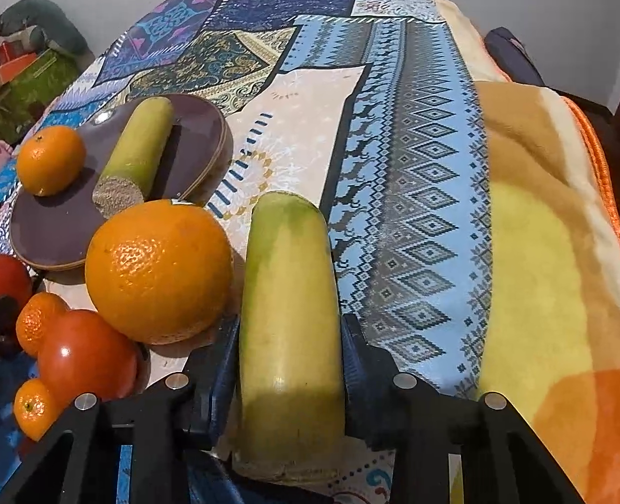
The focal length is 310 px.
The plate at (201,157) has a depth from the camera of 186 millimetres.
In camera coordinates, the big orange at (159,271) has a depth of 100 millimetres.
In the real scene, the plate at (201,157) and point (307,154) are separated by 70 millimetres, point to point.
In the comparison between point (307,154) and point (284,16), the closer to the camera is point (307,154).
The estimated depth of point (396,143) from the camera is 159 millimetres.
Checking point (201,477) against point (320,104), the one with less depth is point (201,477).
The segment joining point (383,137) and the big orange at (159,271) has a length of 136 millimetres.
